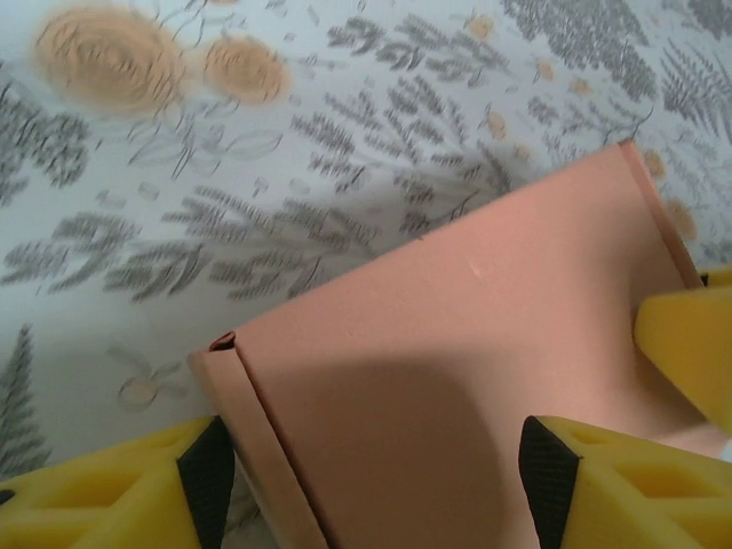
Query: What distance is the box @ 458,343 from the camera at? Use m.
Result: 0.101 metres
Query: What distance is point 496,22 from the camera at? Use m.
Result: 0.247 metres
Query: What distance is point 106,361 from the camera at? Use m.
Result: 0.113 metres
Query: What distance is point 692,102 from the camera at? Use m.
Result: 0.332 metres
